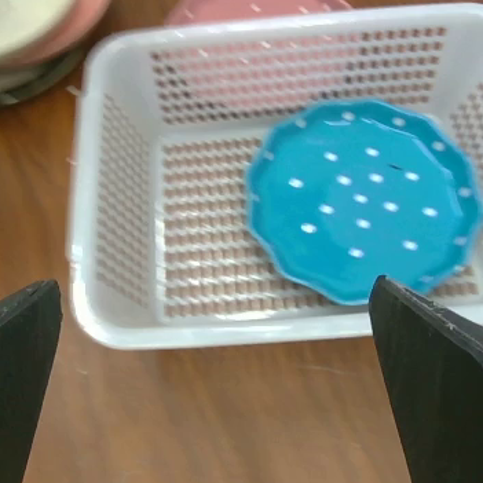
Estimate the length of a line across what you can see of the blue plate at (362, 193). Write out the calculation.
Physical size ≈ 19.0 cm
Edges: (249, 207), (479, 197)
Size in the image = √((479 − 249)² + (207 − 197)²) = 230 px
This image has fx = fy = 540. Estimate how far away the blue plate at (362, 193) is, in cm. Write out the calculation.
Distance from the camera = focal length × physical size ÷ size in the image = 540 × 19.0 ÷ 230 = 44.6 cm
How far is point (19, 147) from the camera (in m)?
0.54
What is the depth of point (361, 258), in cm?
44.3
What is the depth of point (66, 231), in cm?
49.0
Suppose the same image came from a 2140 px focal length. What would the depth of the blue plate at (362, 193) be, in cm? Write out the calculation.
Distance from the camera = focal length × physical size ÷ size in the image = 2140 × 19.0 ÷ 230 = 176.8 cm
